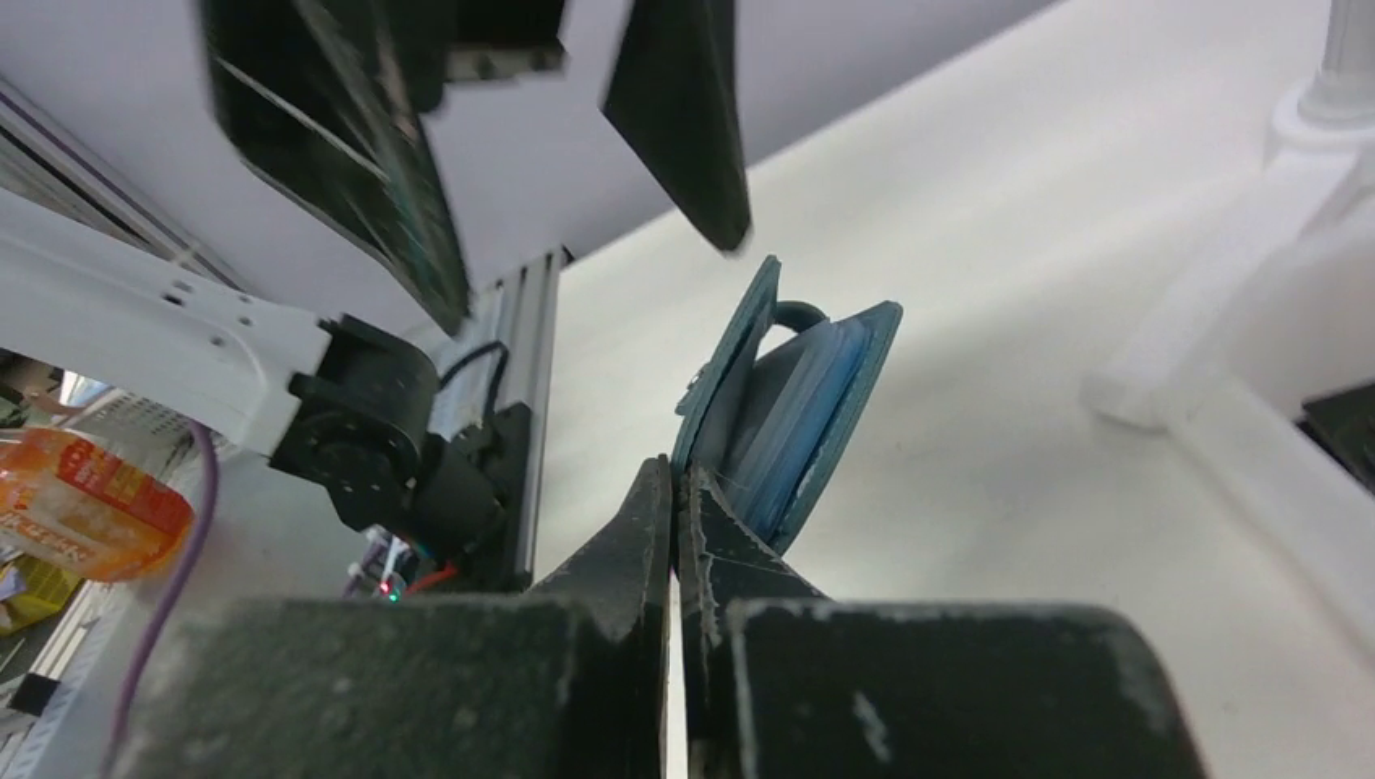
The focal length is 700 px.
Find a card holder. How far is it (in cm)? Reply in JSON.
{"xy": [771, 406], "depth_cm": 15.1}
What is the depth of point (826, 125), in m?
0.613
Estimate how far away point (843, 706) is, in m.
0.031
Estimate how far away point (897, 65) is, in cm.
58.1
